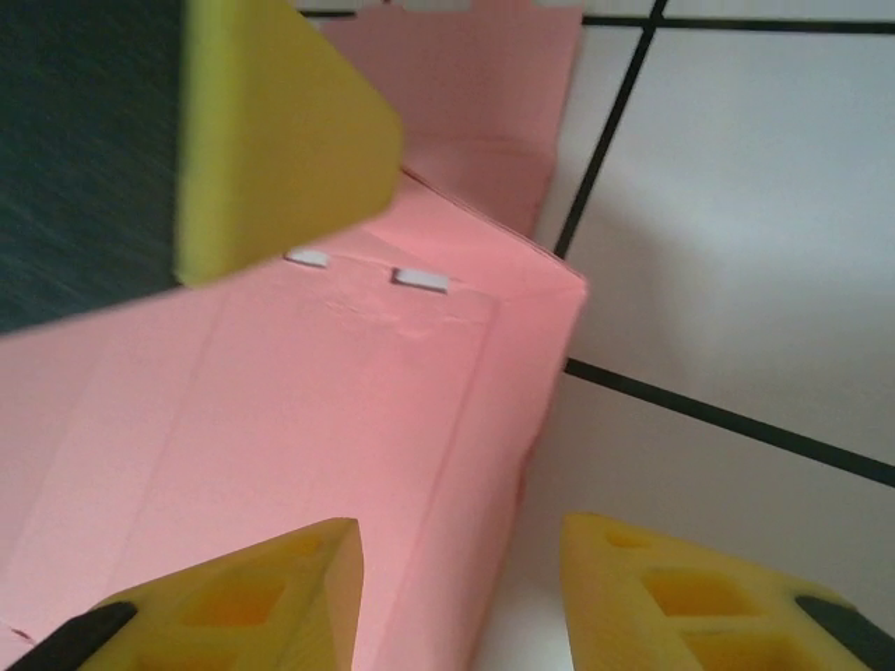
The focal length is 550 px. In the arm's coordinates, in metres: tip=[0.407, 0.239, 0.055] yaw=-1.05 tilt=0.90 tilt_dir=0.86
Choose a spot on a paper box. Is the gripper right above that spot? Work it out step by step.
Paper box: pixel (185, 427)
Going straight down, the gripper lands at: (527, 546)
Gap right in the picture ≈ -0.115 m
Gap up in the picture ≈ 0.038 m
Picture right, in the arm's axes = (cos(yaw), sin(yaw)) = (cos(-1.05), sin(-1.05)) = (0.498, -0.867)
Picture up, in the arm's axes = (-sin(yaw), cos(yaw)) = (0.867, 0.498)
Move = gap right * picture right + gap up * picture up = -0.115 * (0.498, -0.867) + 0.038 * (0.867, 0.498) = (-0.024, 0.119) m
New position = tip + move = (0.407, 0.239) + (-0.024, 0.119) = (0.383, 0.358) m
Distance to move = sqrt((-0.024)^2 + 0.119^2) = 0.121 m
Lined up (within 0.02 m)? 0.121 >= 0.02, so no
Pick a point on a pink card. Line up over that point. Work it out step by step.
Pink card: pixel (473, 80)
Going straight down, the gripper lands at: (527, 546)
Gap right in the picture ≈ -0.007 m
Gap up in the picture ≈ 0.139 m
Picture right, in the arm's axes = (cos(yaw), sin(yaw)) = (cos(-1.05), sin(-1.05)) = (0.498, -0.867)
Picture up, in the arm's axes = (-sin(yaw), cos(yaw)) = (0.867, 0.498)
Move = gap right * picture right + gap up * picture up = -0.007 * (0.498, -0.867) + 0.139 * (0.867, 0.498) = (0.117, 0.075) m
New position = tip + move = (0.407, 0.239) + (0.117, 0.075) = (0.524, 0.314) m
Distance to move = sqrt(0.117^2 + 0.075^2) = 0.139 m
Lined up before the move (within 0.02 m)? 0.139 >= 0.02, so no
